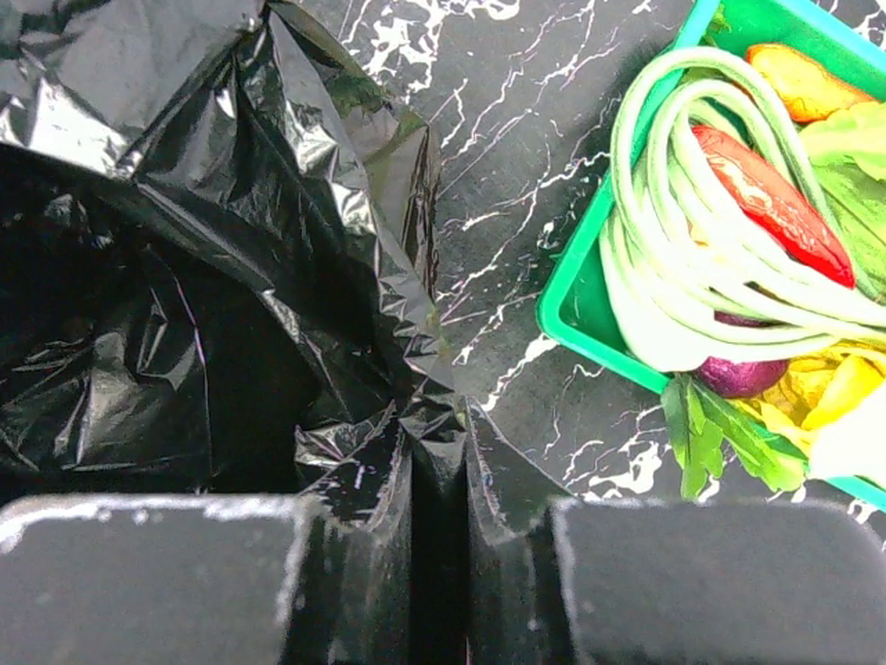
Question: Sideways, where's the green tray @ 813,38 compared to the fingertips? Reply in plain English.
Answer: The lateral offset of the green tray from the gripper fingertips is 0.225 m to the right.

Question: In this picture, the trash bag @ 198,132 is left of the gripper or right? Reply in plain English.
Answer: In the photo, the trash bag @ 198,132 is found to the left of the gripper.

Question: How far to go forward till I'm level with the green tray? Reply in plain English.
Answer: The along-axis distance from the fingertips to the green tray works out to 0.268 m.

